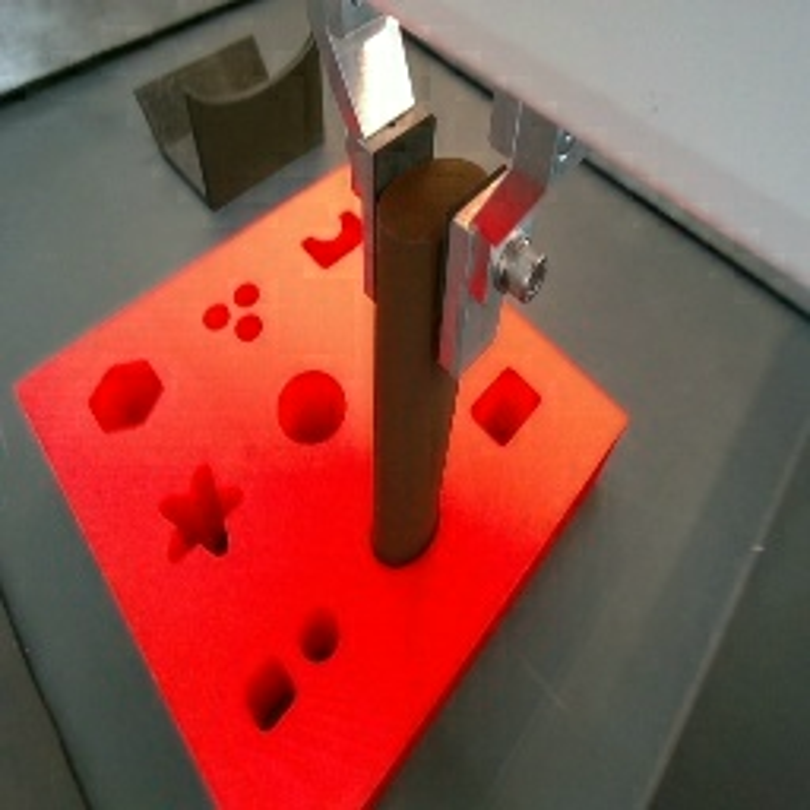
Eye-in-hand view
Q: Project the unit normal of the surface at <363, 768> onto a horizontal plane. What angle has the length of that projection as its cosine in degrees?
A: ~89 degrees
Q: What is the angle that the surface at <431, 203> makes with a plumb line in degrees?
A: ~86 degrees
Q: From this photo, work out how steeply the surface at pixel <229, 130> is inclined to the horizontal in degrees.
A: ~88 degrees
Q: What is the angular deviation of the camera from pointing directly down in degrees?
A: ~37 degrees
